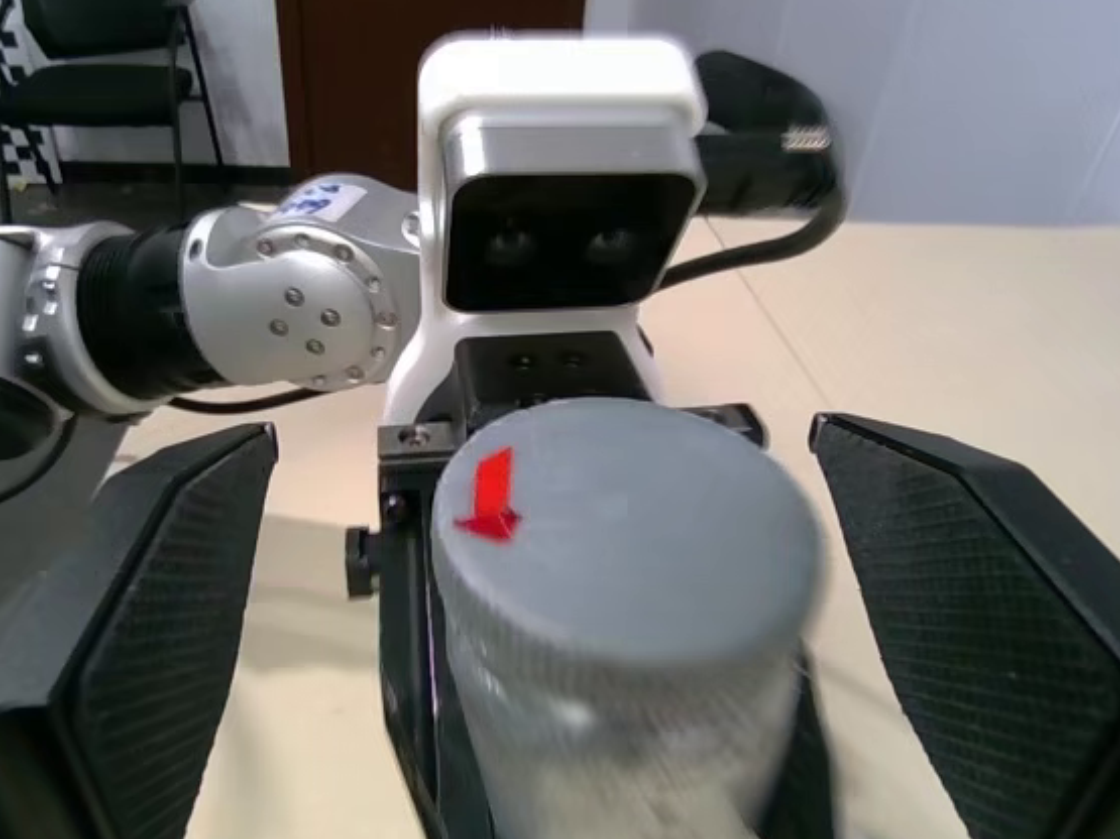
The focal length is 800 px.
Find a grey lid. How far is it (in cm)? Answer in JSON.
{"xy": [662, 553], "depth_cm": 8.3}
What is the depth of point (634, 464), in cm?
9.2
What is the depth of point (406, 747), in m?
0.101
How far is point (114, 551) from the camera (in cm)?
6.8
